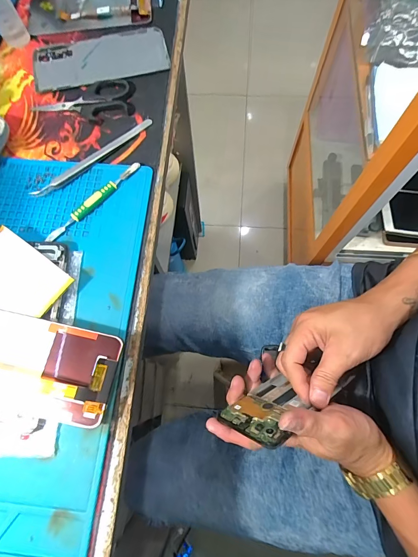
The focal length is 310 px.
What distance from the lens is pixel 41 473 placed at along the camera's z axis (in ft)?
0.780

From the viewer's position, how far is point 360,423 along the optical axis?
0.898 feet

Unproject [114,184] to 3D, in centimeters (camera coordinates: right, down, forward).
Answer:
(-9.5, -9.4, 31.2)

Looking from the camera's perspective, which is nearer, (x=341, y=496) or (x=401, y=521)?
(x=401, y=521)

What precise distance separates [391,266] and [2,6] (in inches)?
21.87

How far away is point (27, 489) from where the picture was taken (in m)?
0.235

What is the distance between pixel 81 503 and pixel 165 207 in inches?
19.20

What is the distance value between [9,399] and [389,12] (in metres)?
0.701

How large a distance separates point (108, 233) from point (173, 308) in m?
0.174

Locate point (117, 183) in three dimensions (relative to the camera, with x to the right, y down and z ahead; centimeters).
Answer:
(-9.4, -9.8, 31.9)

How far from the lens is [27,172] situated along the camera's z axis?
32.7cm

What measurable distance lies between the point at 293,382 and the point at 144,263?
18.3 cm

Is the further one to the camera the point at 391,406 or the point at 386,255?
the point at 386,255

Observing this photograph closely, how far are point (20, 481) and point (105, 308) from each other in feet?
0.471

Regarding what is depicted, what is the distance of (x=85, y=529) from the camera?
227mm

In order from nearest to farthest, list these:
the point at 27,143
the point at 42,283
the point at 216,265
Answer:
the point at 42,283, the point at 27,143, the point at 216,265

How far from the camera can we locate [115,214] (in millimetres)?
310

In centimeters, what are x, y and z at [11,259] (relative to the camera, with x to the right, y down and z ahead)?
(-17.5, -1.7, 27.5)

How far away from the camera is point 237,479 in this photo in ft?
1.285

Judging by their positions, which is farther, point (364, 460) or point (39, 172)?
point (39, 172)

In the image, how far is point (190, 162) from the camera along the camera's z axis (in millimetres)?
741

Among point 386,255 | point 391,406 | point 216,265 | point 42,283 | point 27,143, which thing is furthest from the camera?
point 216,265

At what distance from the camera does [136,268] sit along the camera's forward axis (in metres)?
0.297
